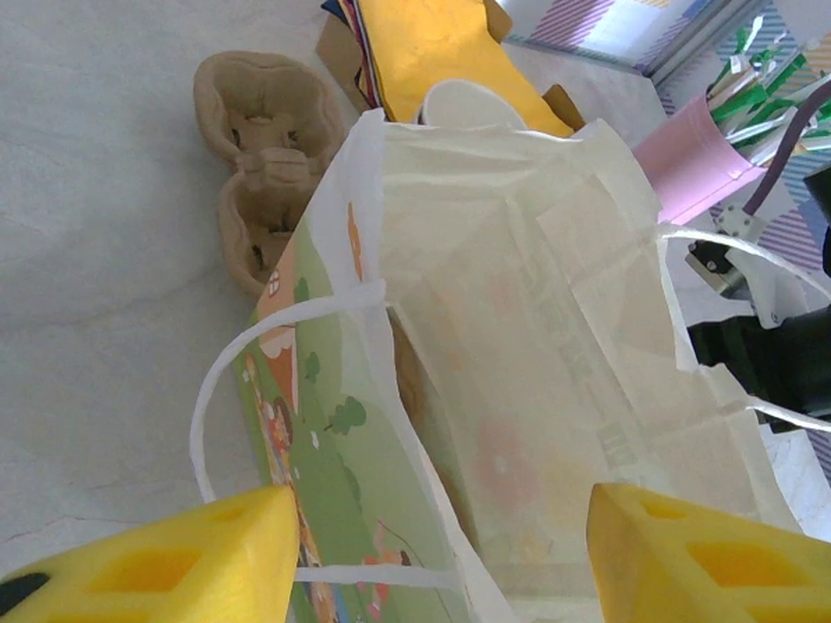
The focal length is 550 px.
[INFO] gripper translation to the brown cup carrier at column 267, row 114 (centimetres; count right and down and forward as positive): -14, -2, +41
